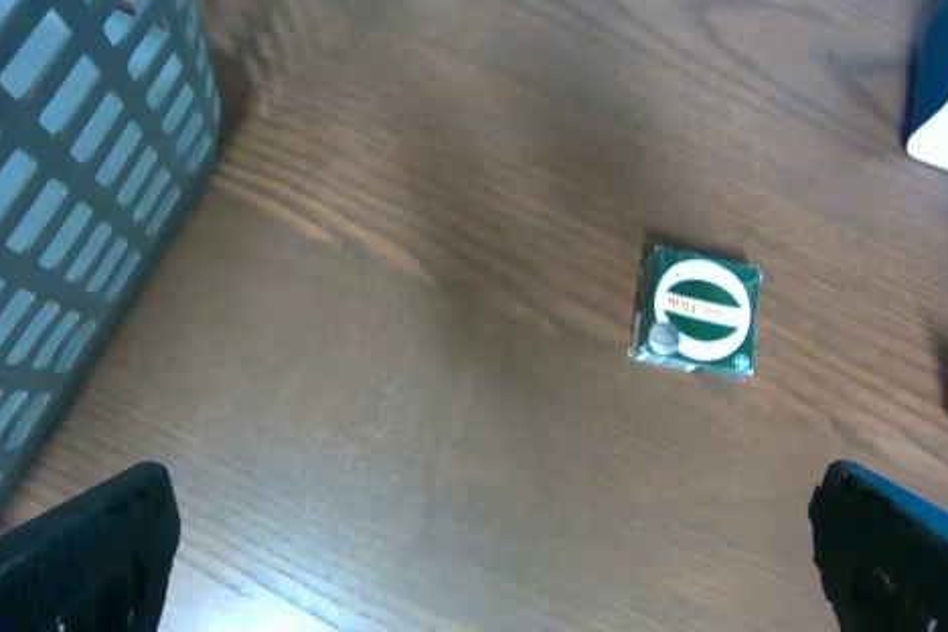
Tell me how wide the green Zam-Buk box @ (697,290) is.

~6.5 cm.

